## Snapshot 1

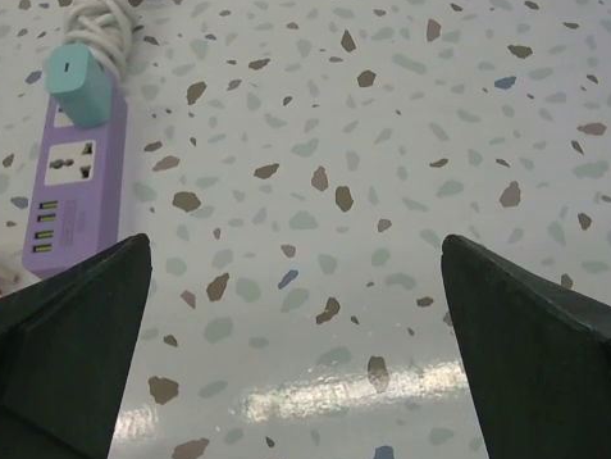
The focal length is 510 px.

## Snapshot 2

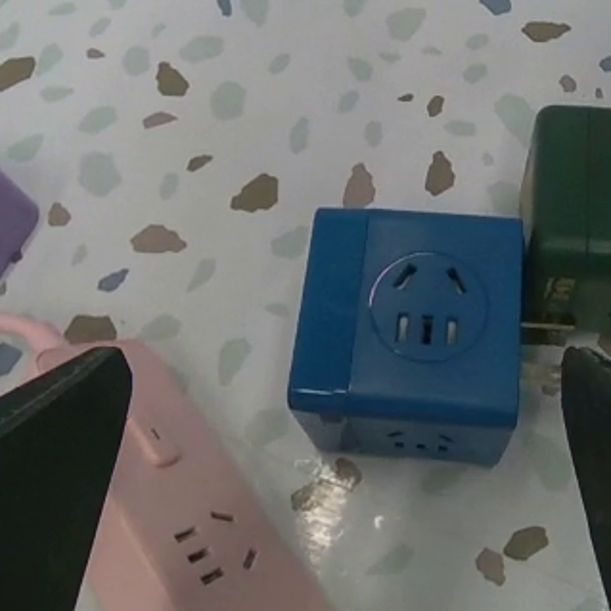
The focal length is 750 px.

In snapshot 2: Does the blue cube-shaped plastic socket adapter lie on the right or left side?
Right.

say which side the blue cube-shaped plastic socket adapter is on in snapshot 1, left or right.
Left.

